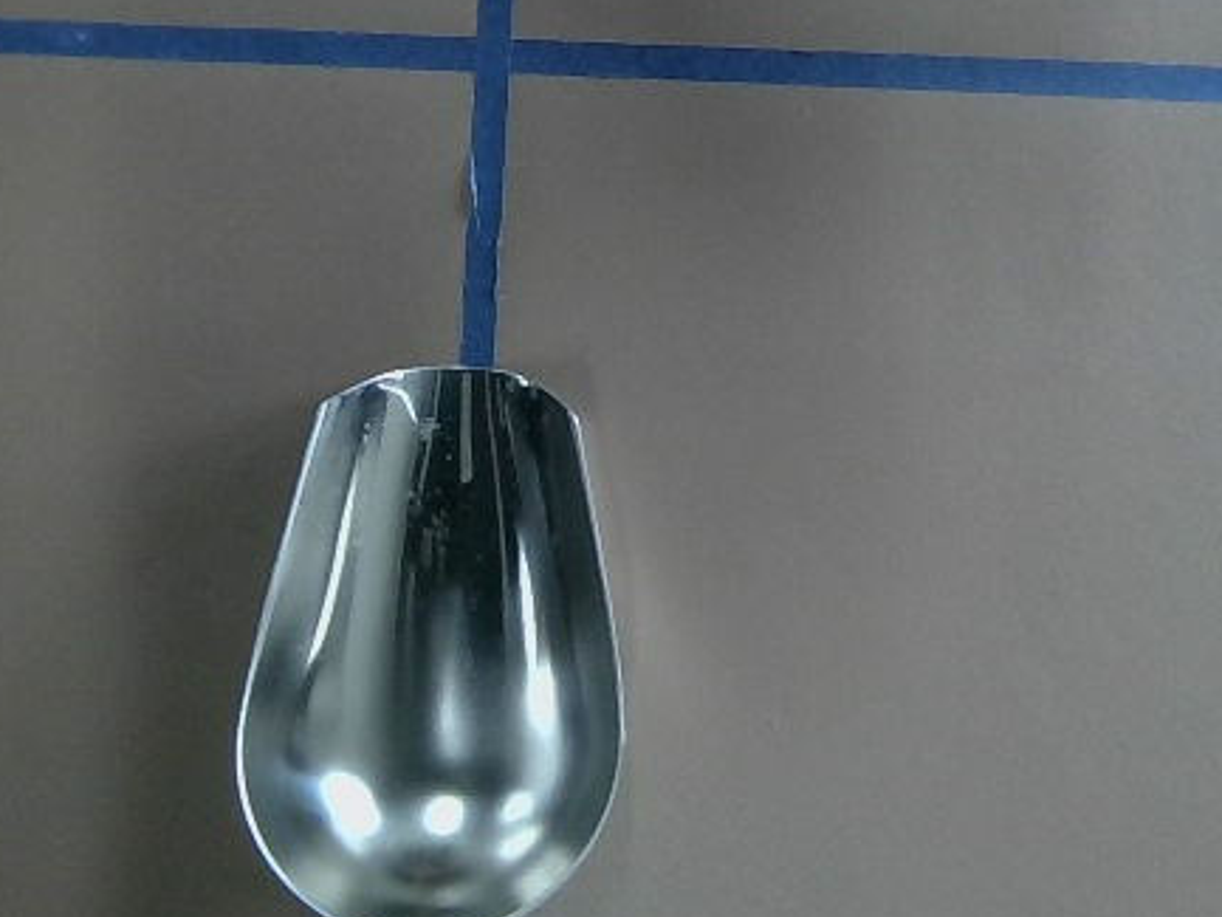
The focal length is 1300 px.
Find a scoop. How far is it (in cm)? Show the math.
Position in the image: (427, 726)
Opposite edges: (246, 688), (616, 766)
Apparent size = sqrt((616 - 246)^2 + (766 - 688)^2) = 378 px
Real size ≈ 9.8 cm
Distance from the camera = focal length * real size / apparent size = 1300 * 9.8 / 378 = 33.7 cm
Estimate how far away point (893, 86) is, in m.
0.374
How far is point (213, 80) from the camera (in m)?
0.377
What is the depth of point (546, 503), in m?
0.357
